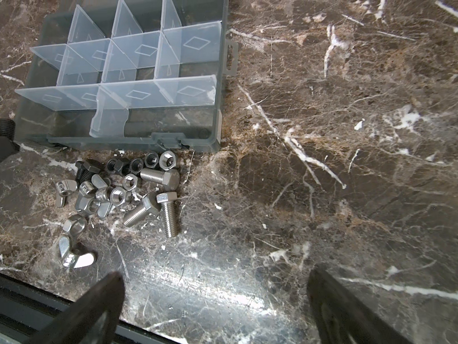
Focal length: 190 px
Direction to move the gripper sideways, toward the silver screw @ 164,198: left.
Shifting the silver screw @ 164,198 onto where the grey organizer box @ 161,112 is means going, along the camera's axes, 2 cm left, 11 cm up and 5 cm forward.
